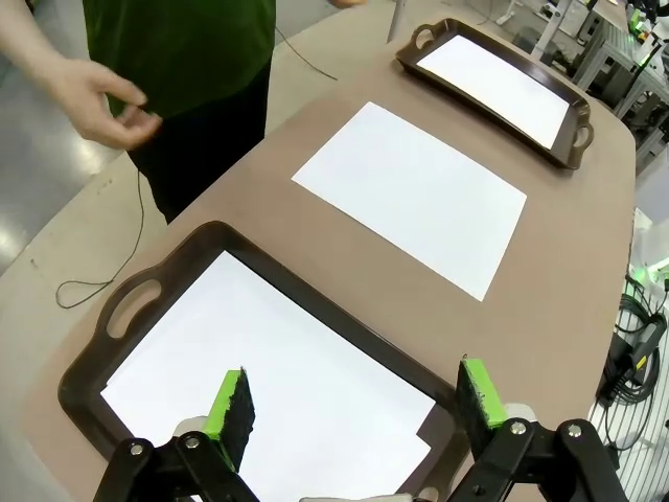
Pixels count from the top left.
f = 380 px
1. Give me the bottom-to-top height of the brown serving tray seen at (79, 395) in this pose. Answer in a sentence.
I'd say 1.0 inches.
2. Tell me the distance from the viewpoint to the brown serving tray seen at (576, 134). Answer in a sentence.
I'd estimate 24.8 inches.
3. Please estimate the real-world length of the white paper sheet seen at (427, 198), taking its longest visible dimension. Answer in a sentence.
I make the white paper sheet seen at (427, 198) about 11.6 inches.
